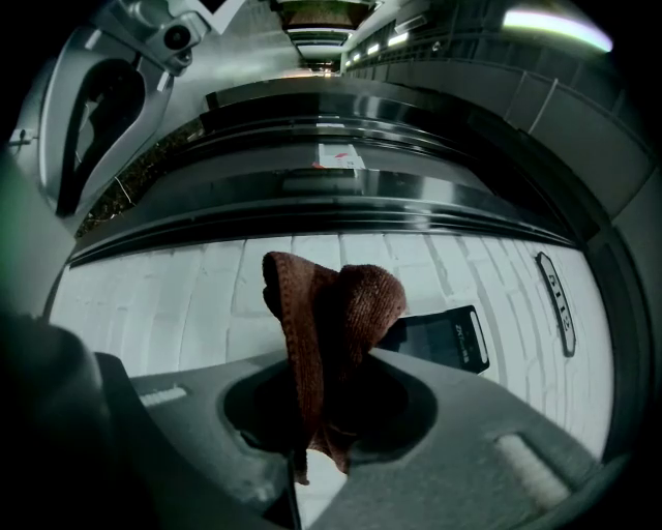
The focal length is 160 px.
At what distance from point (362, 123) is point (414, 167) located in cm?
53.0

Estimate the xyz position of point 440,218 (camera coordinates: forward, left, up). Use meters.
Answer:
(0.198, -0.158, 0.066)

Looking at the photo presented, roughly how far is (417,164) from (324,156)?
54.8 centimetres

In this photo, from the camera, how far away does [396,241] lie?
0.20 meters

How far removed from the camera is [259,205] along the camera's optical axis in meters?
0.18

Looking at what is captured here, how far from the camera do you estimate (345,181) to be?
197 mm

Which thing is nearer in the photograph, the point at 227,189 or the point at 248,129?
the point at 227,189

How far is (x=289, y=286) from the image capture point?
0.07 metres

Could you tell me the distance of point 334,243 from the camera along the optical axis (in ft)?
0.64

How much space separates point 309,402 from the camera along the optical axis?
0.06 m

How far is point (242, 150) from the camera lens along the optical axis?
2.631 feet

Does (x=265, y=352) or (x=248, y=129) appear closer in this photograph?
(x=265, y=352)

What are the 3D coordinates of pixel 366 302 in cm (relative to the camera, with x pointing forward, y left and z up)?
(7.3, -1.7, -1.9)

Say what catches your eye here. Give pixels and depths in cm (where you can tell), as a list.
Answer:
- cloth (334, 310)
- keypad (442, 339): 11.8 cm

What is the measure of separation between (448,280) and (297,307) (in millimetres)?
198

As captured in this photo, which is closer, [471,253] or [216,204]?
[216,204]

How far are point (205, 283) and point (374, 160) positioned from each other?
891mm

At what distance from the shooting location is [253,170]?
666mm
